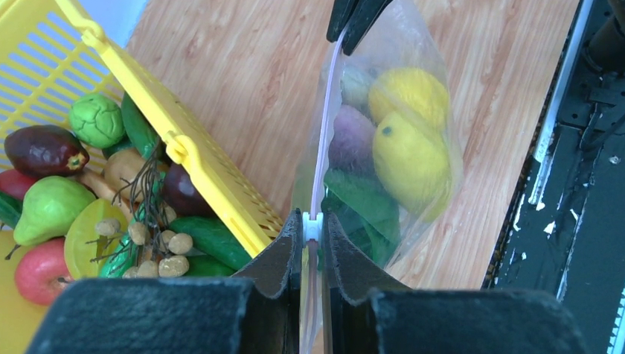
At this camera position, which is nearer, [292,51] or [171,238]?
[171,238]

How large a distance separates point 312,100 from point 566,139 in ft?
1.093

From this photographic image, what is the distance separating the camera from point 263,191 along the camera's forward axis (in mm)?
476

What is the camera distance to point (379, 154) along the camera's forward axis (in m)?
0.232

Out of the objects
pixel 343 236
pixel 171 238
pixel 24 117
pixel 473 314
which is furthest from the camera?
pixel 24 117

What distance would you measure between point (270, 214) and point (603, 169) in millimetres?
396

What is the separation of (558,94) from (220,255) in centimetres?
44.7

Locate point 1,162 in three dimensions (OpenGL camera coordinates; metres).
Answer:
(-0.413, 0.020, -0.429)

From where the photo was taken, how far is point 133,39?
622 millimetres

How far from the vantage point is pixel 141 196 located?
0.379m

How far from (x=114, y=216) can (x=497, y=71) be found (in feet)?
1.675

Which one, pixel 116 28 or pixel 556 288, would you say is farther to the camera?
pixel 116 28

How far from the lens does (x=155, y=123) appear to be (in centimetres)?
25.5

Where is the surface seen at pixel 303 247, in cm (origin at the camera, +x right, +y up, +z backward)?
(-0.3, -2.2, -9.9)

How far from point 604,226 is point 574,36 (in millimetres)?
242

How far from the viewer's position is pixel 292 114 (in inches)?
19.36

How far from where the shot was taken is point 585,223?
355 millimetres

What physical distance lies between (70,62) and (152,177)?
198mm

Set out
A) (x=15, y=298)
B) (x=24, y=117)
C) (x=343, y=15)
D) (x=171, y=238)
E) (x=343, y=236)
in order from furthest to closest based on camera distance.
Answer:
(x=24, y=117)
(x=15, y=298)
(x=171, y=238)
(x=343, y=15)
(x=343, y=236)

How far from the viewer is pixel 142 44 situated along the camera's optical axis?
2.009 feet

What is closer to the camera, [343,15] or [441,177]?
[343,15]

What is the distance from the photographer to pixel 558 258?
0.357 metres

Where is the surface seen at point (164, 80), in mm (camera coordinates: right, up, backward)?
(-264, 173, -577)
